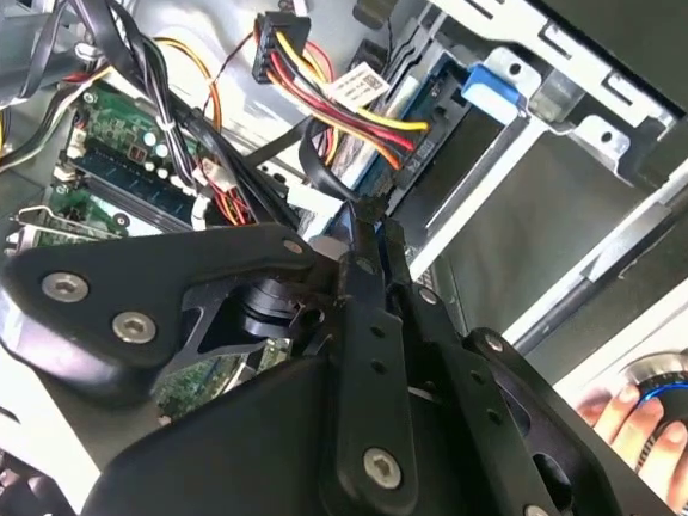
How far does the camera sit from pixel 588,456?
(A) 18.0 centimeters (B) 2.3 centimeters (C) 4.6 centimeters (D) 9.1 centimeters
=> D
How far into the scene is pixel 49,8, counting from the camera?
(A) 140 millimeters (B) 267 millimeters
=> B
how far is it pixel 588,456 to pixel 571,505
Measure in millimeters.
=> 10 millimeters.
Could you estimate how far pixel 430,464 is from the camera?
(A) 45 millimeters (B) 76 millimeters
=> B
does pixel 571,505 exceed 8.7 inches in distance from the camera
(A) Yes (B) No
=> B
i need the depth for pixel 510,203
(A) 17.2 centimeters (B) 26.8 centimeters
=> B
